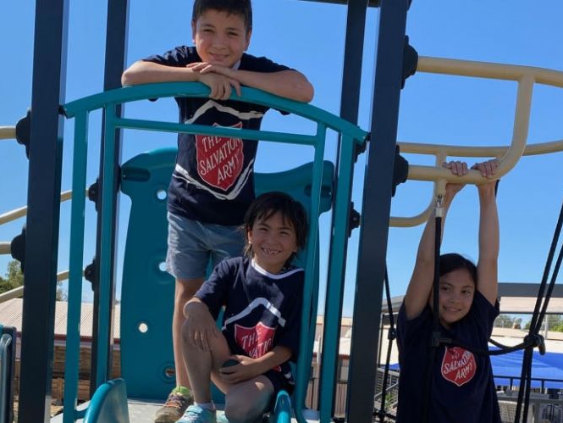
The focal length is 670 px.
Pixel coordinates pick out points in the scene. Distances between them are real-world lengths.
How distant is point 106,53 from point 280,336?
4.87 feet

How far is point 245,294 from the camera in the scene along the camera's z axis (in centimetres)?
195

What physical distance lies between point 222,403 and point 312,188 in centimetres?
115

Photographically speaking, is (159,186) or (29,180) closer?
(29,180)

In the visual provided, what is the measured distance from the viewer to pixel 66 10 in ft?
5.50

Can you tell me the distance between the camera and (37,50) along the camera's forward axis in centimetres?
164

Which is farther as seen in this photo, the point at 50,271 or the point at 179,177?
the point at 179,177

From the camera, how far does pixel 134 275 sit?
273 cm

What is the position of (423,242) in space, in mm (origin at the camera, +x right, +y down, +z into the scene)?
(448, 99, 2109)

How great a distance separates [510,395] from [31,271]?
1080cm

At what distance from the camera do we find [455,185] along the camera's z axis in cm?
213

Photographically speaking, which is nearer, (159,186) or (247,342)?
(247,342)

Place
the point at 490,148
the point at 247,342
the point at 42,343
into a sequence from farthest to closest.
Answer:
the point at 490,148 > the point at 247,342 > the point at 42,343

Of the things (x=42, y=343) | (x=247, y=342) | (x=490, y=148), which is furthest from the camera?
(x=490, y=148)

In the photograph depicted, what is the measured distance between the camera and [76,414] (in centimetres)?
171

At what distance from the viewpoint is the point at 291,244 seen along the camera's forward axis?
1.97m

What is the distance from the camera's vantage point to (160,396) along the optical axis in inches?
107

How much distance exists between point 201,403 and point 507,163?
42.2 inches

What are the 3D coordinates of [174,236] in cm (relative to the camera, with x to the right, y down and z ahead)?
(-35, 8, 223)

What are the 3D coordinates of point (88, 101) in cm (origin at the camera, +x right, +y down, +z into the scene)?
(-49, -28, 170)

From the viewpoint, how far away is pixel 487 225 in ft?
7.20

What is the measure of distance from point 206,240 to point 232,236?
0.09 metres

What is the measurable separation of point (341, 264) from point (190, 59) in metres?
0.84
